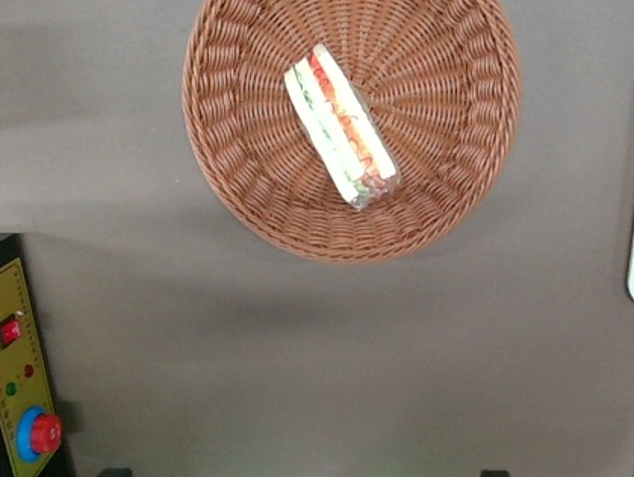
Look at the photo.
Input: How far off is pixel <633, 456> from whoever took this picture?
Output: Pixel <633, 456> sits about 68.0 cm away.
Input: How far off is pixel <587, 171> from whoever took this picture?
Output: Pixel <587, 171> sits about 58.4 cm away.
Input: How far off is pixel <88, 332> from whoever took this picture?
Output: Pixel <88, 332> sits about 66.4 cm away.
